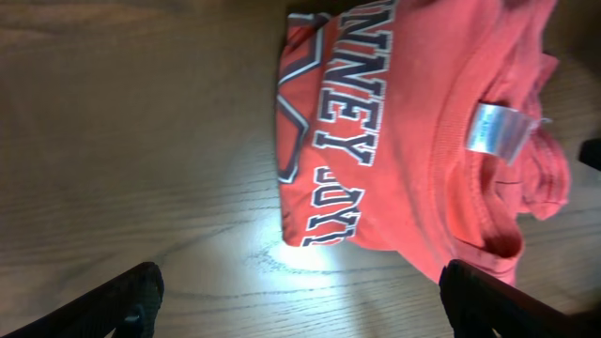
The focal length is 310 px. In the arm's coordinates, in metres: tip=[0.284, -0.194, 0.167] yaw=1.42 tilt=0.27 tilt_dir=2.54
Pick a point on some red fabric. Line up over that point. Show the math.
Red fabric: pixel (426, 197)
Spot straight below the gripper: (278, 170)
Gap right in the picture ≈ 0.092 m
Gap up in the picture ≈ -0.004 m
Picture right, in the arm's axes = (cos(yaw), sin(yaw)) = (cos(1.42), sin(1.42)) = (0.150, 0.989)
Picture up, in the arm's axes = (-sin(yaw), cos(yaw)) = (-0.989, 0.150)
Move = gap right × picture right + gap up × picture up = 0.092 × (0.150, 0.989) + (-0.004) × (-0.989, 0.150) = (0.018, 0.090) m
New position = tip + move = (0.284, -0.194) + (0.018, 0.090) = (0.302, -0.104) m
Distance to move = √(0.018² + 0.090²) = 0.092 m
Lined up before the move (within 0.02 m)? 0.092 ≥ 0.02, so no
